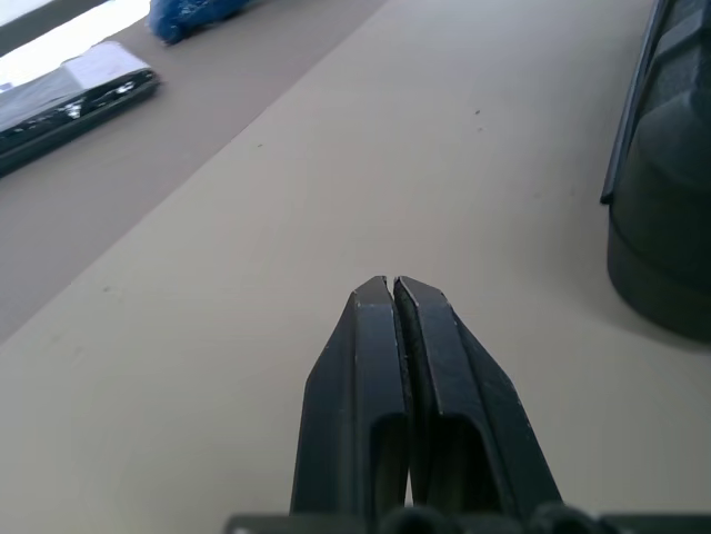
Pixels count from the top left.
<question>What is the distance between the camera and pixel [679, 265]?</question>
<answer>Pixel [679, 265] appears at a camera distance of 11.9 centimeters.</answer>
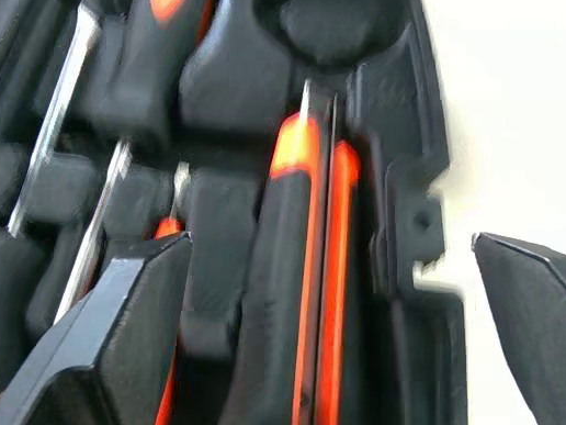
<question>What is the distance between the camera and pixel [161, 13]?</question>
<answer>Pixel [161, 13] appears at a camera distance of 15.0 centimeters.</answer>
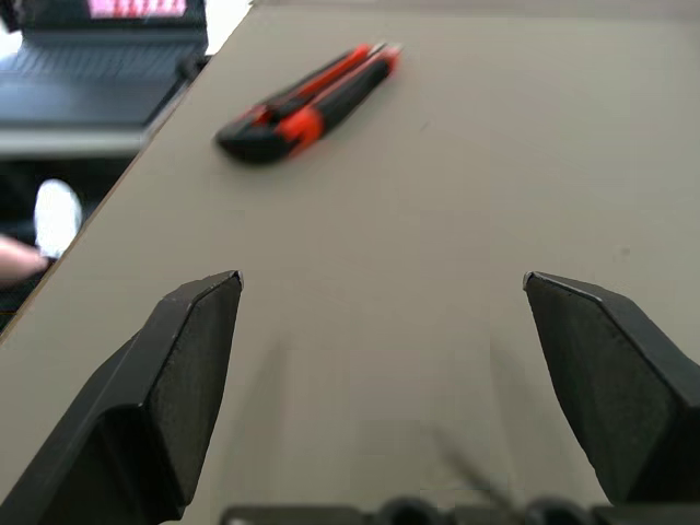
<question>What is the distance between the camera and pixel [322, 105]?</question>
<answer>Pixel [322, 105] appears at a camera distance of 22.7 centimeters.</answer>
